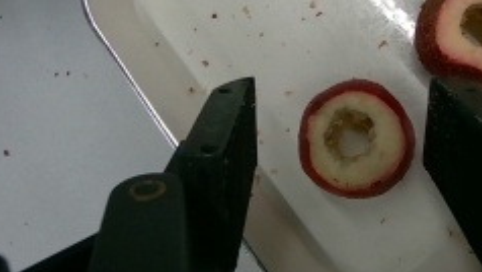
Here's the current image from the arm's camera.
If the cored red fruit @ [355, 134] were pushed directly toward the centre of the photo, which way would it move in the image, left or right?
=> Left.
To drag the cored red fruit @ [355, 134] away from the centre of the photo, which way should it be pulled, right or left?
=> Right.
